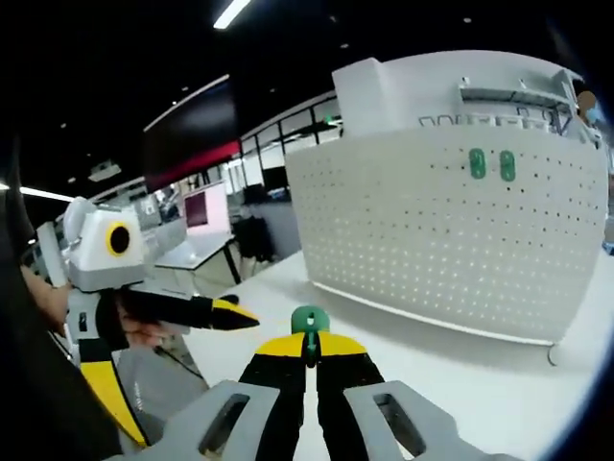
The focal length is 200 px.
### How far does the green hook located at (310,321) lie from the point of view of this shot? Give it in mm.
Depth: 122 millimetres.

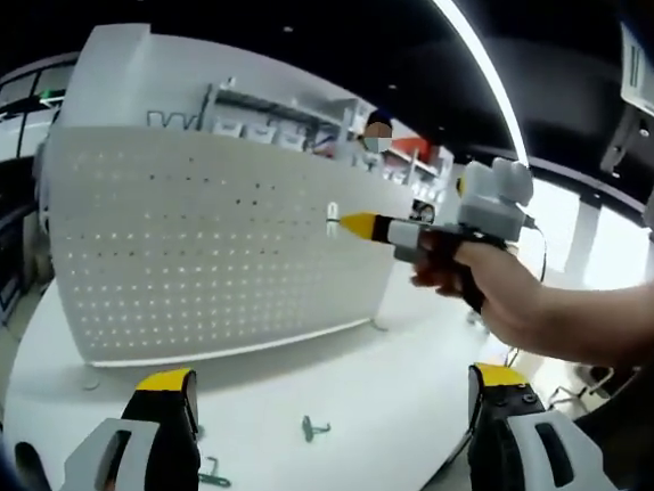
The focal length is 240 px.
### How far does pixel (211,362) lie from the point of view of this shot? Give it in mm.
Depth: 363 millimetres.

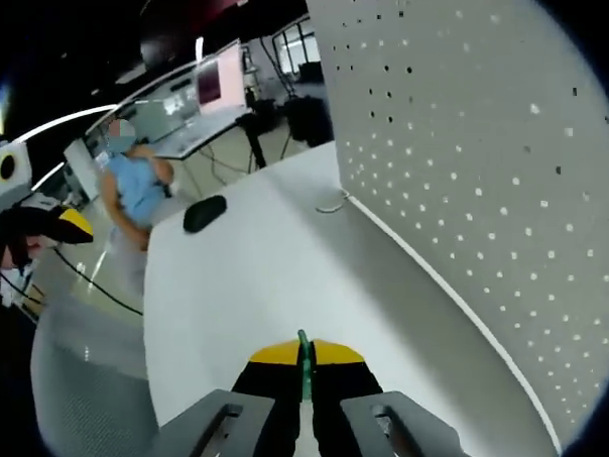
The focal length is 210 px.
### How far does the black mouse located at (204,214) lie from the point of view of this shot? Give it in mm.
Depth: 374 millimetres.

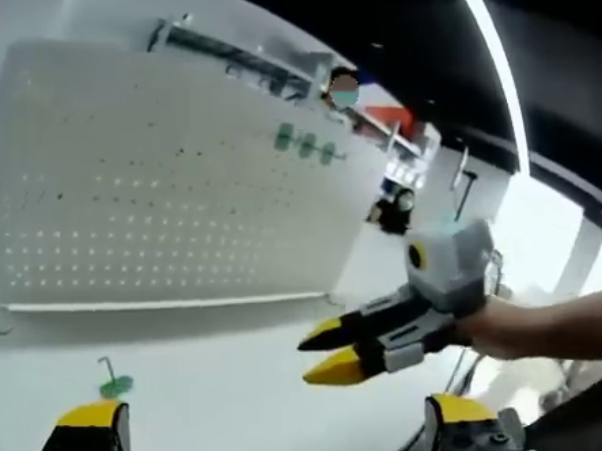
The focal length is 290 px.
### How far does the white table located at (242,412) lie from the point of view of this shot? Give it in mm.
Depth: 293 millimetres.

